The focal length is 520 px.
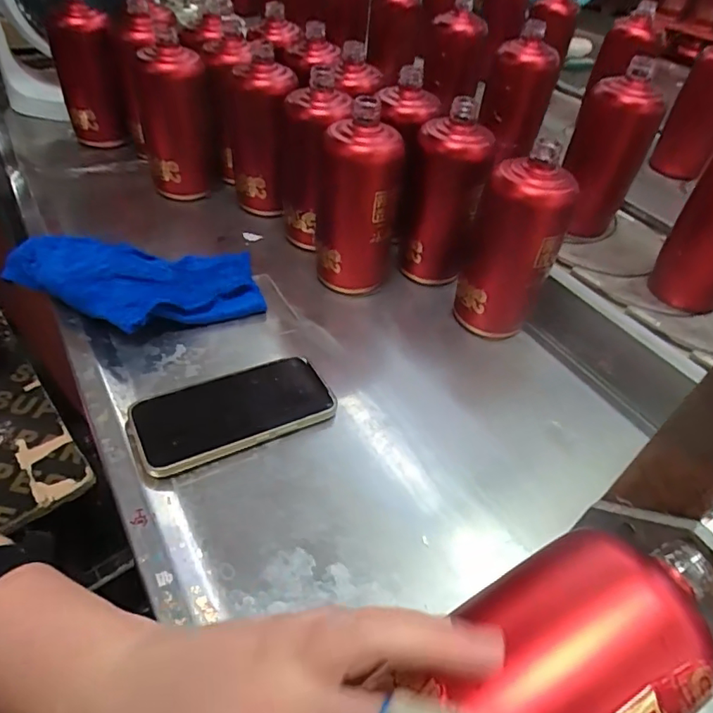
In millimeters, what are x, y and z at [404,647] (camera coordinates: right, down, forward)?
(18, 109, 194)

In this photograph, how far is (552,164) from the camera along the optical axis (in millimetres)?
447

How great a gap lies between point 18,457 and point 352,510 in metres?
0.40

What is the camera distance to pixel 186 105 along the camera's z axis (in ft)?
1.85

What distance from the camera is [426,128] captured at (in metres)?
0.51

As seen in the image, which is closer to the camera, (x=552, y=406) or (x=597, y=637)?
(x=597, y=637)

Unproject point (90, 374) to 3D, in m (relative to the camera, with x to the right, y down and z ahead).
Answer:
(-0.222, 0.015, 0.434)

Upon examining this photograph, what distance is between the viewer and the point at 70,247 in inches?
19.47

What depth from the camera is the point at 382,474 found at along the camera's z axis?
0.41m

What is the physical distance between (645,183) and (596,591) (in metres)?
0.73

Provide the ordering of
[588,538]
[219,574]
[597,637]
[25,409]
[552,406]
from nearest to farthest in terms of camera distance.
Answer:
1. [597,637]
2. [588,538]
3. [219,574]
4. [552,406]
5. [25,409]

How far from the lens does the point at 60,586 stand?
0.824ft

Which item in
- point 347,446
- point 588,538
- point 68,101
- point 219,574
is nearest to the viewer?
point 588,538

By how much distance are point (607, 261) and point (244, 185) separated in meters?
0.45

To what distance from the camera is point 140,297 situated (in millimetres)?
468

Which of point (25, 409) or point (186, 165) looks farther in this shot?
point (186, 165)

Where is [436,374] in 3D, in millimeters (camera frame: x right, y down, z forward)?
(77, 18, 506)

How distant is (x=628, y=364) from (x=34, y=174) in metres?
0.73

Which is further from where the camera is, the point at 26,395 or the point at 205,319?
the point at 26,395

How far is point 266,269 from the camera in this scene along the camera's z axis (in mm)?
582

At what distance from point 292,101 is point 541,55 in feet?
1.09

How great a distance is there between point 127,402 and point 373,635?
0.31m

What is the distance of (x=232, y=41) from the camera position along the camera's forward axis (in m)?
0.57
